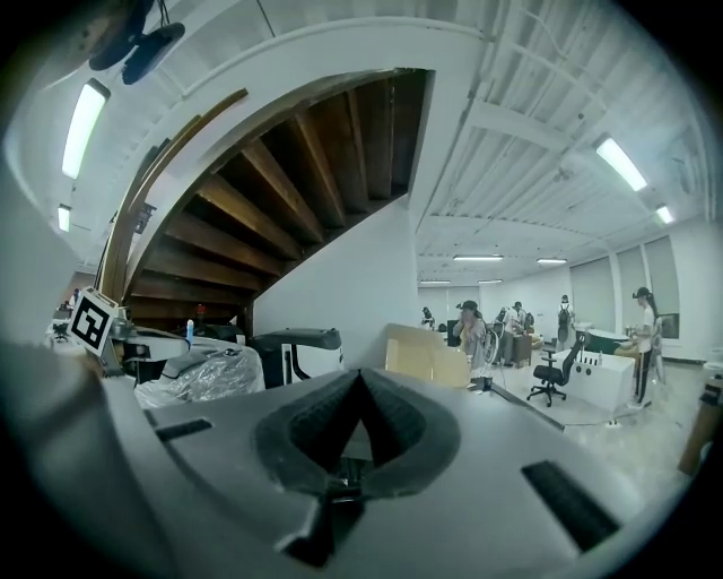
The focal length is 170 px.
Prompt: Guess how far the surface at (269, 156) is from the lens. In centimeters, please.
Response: about 68.1cm

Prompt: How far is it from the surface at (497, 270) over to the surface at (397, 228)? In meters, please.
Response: about 3.920m

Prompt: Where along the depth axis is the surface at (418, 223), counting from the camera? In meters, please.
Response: about 2.012m

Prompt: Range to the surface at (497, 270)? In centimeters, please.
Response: about 383.8cm

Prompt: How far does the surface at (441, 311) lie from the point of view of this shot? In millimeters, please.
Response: about 4805mm

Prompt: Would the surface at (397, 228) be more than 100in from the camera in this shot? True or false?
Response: false

